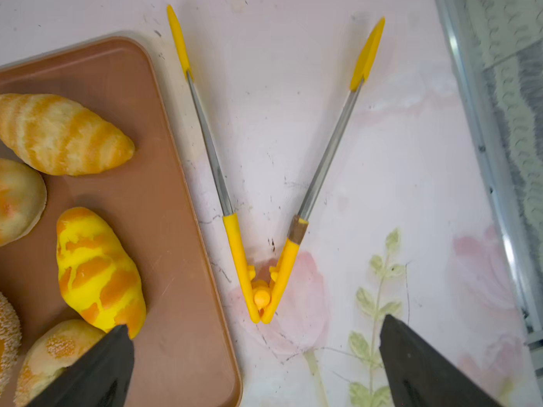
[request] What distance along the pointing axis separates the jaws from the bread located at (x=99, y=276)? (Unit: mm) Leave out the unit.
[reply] 112
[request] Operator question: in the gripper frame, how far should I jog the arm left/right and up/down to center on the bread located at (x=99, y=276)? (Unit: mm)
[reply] left 141 and down 82
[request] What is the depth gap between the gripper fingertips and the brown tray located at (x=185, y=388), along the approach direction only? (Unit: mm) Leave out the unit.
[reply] 92
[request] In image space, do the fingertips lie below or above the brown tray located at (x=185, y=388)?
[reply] above
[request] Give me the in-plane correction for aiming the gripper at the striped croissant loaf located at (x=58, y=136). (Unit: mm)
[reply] left 174 and up 24
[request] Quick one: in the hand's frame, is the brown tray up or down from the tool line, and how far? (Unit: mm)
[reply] down 205
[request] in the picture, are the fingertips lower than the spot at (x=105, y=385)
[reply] no
